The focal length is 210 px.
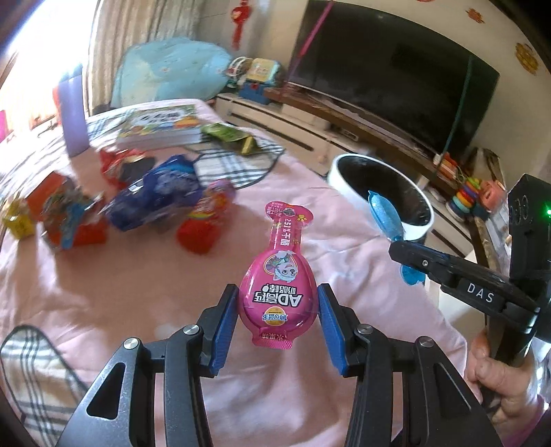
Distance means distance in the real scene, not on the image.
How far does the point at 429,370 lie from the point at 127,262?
0.239 metres

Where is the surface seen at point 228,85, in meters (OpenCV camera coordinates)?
(-0.359, -1.121, 1.368)

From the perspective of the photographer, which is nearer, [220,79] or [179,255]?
[179,255]

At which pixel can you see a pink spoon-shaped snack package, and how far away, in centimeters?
(280, 275), 11.6 centimeters

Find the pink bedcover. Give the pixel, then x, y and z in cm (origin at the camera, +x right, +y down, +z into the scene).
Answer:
(137, 292), at (-12.4, 5.5, 16.2)

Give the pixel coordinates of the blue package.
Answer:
(382,214)

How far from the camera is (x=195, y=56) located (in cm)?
118.9

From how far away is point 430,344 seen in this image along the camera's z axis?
2.33 inches

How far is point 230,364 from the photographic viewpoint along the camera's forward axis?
14.0cm

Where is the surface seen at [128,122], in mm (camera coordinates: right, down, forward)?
(-312, -233, 342)

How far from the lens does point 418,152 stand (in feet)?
3.184

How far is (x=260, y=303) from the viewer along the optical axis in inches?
4.19

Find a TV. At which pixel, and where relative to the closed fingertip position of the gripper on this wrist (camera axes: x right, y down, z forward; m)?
(389, 68), offset (0.616, -0.911, 0.668)

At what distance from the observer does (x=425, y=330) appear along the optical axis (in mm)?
187

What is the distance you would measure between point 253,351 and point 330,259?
0.126 m

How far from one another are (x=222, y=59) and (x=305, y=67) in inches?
27.03

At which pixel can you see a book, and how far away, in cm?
(158, 127), 33.7 cm

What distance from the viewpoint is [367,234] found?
0.869 feet

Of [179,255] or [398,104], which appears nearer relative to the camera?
[179,255]

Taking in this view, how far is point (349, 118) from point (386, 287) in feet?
3.660

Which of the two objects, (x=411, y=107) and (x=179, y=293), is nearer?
(x=179, y=293)

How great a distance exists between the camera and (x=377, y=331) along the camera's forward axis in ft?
0.242
